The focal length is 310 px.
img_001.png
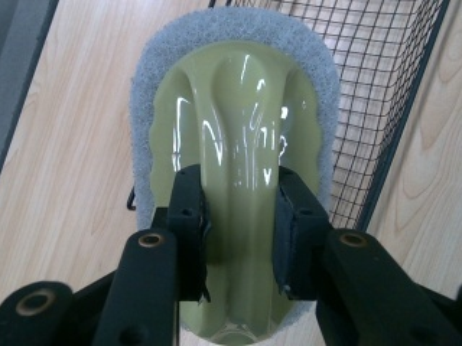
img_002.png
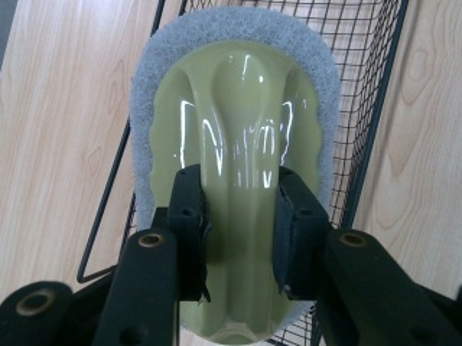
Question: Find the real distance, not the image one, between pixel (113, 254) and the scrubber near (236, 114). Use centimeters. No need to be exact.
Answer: About 28cm apart.

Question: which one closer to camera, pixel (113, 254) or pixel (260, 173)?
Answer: The closer one is pixel (260, 173).

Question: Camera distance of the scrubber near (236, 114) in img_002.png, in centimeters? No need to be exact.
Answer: About 9cm from the camera.

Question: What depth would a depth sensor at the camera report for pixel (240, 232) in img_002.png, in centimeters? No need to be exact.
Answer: It's about 9cm away.

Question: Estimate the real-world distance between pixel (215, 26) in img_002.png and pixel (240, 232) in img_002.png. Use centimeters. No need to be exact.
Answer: Best guess: 7cm.

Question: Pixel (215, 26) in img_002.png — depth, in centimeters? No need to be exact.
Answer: Its depth is about 11cm.

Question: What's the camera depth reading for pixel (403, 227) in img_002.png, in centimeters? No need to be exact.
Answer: The depth is 25cm.

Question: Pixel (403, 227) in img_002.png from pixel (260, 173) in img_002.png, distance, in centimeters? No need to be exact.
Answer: They're about 21cm apart.

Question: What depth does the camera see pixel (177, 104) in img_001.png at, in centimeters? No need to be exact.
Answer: Looks like 10cm.

